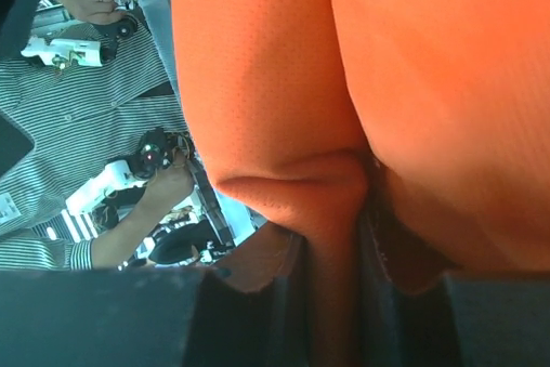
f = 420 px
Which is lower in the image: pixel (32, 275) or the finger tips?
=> pixel (32, 275)
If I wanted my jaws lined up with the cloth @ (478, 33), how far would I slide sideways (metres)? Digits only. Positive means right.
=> +0.026
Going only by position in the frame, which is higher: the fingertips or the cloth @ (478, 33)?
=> the cloth @ (478, 33)
